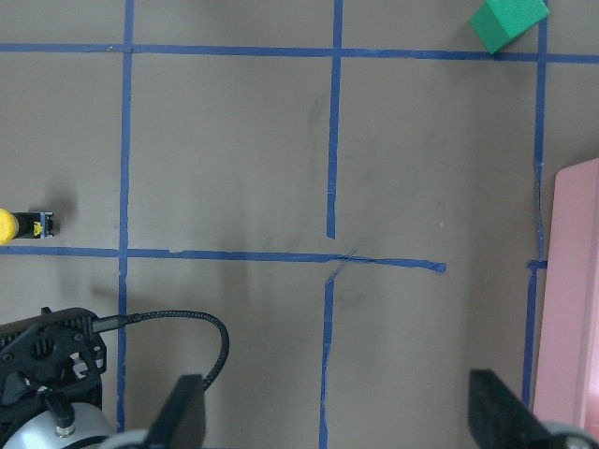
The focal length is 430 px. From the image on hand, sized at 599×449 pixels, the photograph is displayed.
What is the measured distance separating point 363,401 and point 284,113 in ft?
1.150

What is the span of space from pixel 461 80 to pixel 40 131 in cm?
49.2

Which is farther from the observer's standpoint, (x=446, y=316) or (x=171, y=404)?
(x=446, y=316)

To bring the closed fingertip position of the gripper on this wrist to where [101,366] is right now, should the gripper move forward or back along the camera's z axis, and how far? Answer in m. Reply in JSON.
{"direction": "forward", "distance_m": 0.227}

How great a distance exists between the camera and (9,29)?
0.503 meters

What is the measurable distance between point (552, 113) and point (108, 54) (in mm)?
516

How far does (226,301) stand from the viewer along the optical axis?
0.511 m

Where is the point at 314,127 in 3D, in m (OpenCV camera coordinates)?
(0.015, -0.113, 0.501)

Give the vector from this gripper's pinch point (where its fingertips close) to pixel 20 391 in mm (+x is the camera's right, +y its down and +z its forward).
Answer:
(-211, 60, 146)

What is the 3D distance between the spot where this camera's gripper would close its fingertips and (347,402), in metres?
0.387

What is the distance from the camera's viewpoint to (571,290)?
0.449 metres

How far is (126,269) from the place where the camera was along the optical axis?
511 mm

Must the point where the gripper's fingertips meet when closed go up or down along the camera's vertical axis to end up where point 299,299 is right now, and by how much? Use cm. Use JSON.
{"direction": "down", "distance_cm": 2.9}

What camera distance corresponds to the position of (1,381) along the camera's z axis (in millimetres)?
293

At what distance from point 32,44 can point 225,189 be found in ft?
0.923

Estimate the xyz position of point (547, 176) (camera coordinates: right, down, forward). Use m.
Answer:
(0.284, -0.057, 0.499)

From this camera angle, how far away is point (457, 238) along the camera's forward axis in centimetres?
50.4

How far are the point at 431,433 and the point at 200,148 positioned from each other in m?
0.432

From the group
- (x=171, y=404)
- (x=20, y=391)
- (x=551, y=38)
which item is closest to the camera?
(x=171, y=404)

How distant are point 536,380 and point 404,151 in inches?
12.22

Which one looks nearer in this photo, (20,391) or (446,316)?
(20,391)

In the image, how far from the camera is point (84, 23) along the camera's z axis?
501 millimetres

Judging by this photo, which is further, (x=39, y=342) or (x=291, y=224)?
(x=291, y=224)

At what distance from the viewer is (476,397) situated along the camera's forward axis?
0.139 metres

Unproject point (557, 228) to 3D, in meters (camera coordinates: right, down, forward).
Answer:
(0.288, 0.003, 0.487)

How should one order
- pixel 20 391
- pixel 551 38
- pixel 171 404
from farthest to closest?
pixel 551 38, pixel 20 391, pixel 171 404

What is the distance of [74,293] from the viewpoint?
513mm
